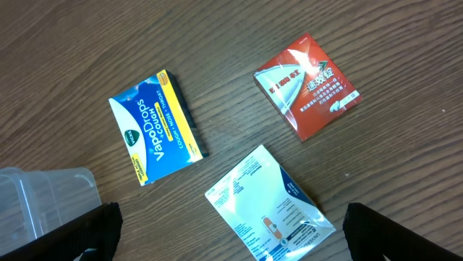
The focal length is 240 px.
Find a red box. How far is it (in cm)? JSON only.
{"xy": [302, 83], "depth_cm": 23.7}
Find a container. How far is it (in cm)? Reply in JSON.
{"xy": [45, 196], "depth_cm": 22.4}
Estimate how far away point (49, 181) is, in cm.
23.7
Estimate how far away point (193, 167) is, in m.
0.29
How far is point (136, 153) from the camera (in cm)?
26.9
